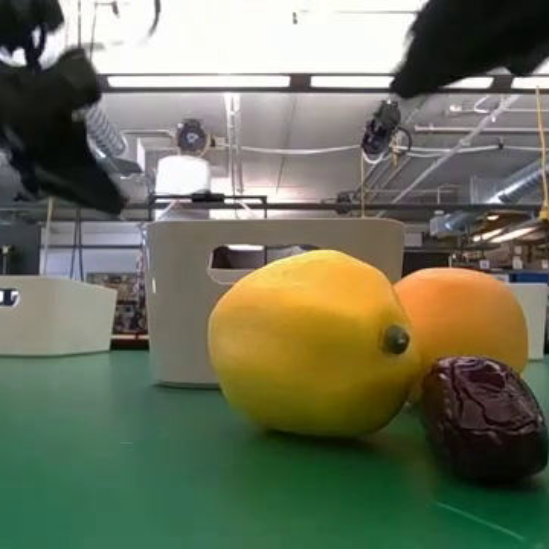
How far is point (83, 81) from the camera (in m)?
0.43
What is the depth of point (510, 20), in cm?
18.5
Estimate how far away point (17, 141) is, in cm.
35.5
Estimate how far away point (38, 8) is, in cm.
42.5
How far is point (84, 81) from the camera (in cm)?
42.9
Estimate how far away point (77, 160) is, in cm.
41.3
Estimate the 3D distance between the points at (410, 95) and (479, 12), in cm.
4.3
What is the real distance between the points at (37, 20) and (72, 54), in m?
0.04
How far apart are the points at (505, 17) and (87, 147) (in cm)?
33.8
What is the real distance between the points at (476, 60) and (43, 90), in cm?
28.5
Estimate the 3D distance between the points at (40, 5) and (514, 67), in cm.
37.7
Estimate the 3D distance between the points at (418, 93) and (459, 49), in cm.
2.1
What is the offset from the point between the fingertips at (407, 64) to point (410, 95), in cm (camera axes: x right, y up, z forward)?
0.7, -0.4, 1.6
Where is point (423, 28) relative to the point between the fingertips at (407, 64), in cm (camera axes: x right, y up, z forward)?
-0.3, 0.2, -2.1
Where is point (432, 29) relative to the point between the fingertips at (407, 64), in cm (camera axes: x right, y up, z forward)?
0.0, 0.1, -2.2
